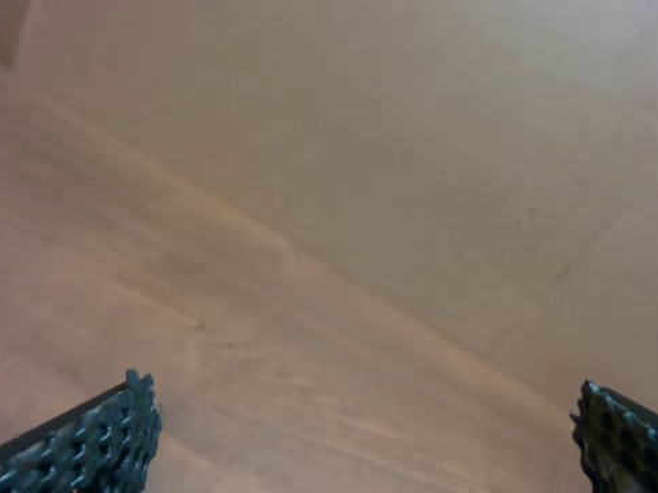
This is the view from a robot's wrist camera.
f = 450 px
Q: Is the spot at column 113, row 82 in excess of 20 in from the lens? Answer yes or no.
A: Yes.
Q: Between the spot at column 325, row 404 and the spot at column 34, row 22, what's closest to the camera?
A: The spot at column 325, row 404, I think.
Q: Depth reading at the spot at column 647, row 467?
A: It's about 2.7 in away.
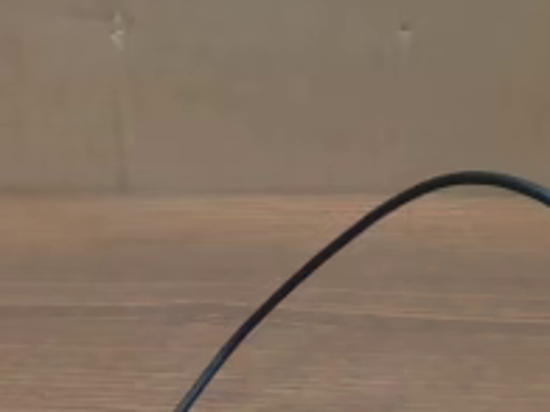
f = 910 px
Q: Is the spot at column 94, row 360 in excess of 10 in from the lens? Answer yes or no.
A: Yes.
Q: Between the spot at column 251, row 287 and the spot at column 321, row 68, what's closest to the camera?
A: The spot at column 251, row 287, I think.
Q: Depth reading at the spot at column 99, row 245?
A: It's about 22.8 in away.
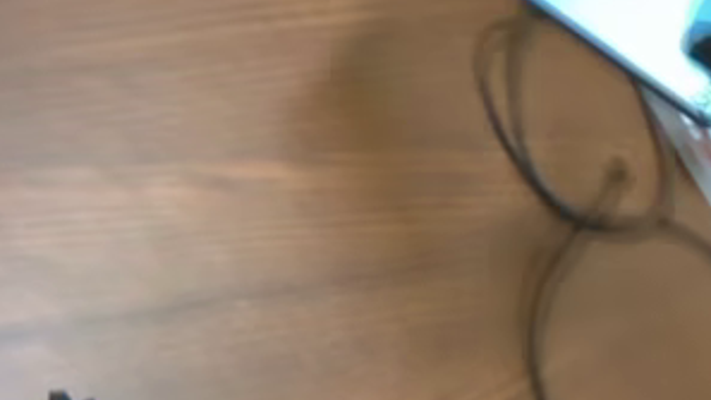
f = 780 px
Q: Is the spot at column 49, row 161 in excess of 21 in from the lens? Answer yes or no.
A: No.
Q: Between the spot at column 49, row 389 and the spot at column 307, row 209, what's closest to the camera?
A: The spot at column 49, row 389, I think.
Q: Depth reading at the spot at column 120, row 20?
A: It's about 18.3 in away.
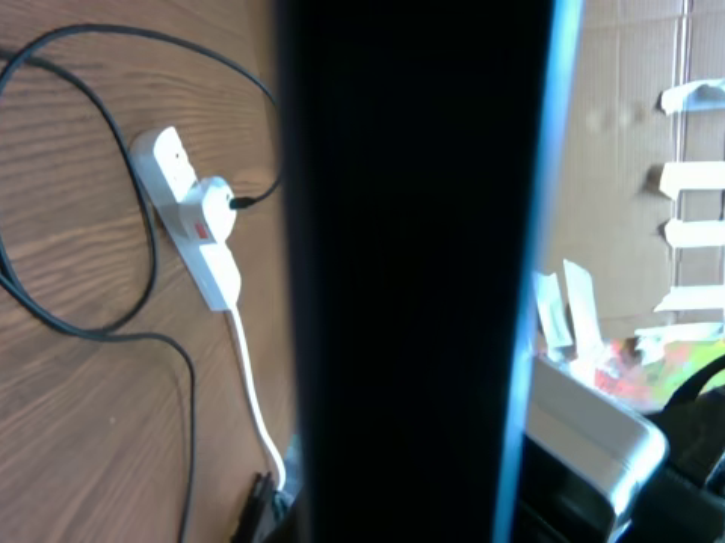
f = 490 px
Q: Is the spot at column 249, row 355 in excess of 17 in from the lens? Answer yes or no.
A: Yes.
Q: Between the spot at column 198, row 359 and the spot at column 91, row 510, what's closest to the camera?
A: The spot at column 91, row 510, I think.
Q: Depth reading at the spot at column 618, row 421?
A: It's about 4.4 in away.
